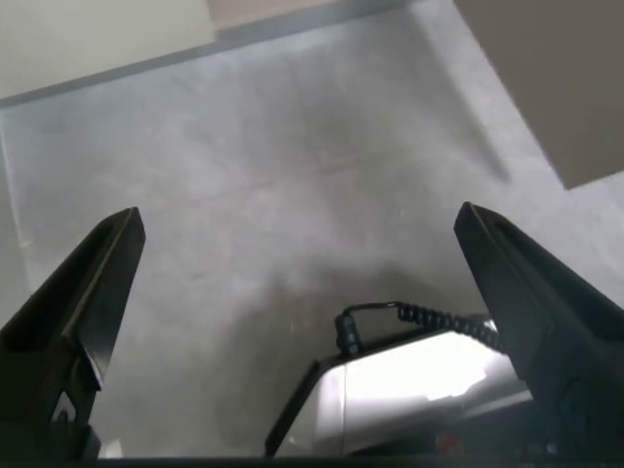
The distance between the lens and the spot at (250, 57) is 0.79m.
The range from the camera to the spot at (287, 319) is 0.73m.
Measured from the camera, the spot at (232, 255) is 0.74m away.
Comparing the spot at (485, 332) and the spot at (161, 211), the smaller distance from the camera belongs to the spot at (485, 332).
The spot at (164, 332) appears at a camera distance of 0.71m.
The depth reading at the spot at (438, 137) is 0.80m.
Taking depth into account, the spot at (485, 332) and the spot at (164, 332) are 0.51m apart.
